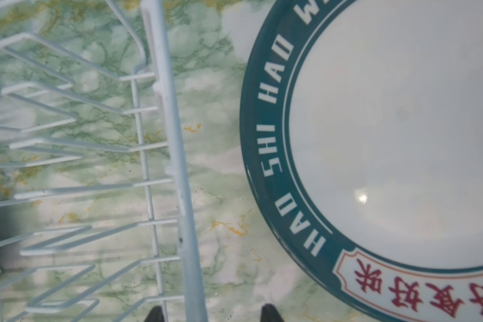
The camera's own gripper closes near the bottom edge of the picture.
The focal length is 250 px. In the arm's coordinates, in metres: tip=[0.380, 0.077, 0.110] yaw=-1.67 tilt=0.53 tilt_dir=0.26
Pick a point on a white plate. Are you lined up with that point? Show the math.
White plate: pixel (416, 130)
Going straight down, the gripper lands at: (208, 318)
Offset right in the picture ~ 0.106 m
Offset up in the picture ~ 0.075 m
Picture right, in the arm's axes = (cos(yaw), sin(yaw)) = (cos(-1.67), sin(-1.67)) = (-0.099, -0.995)
Picture up, in the arm's axes = (-sin(yaw), cos(yaw)) = (0.995, -0.099)
Move = offset right * picture right + offset up * picture up = 0.106 * (-0.099, -0.995) + 0.075 * (0.995, -0.099) = (0.064, -0.113) m
Goal = tip + move = (0.380, 0.077) + (0.064, -0.113) = (0.444, -0.036) m
Distance to move = sqrt(0.064**2 + (-0.113)**2) = 0.130 m
Lined up (within 0.02 m)? 0.130 >= 0.02, so no
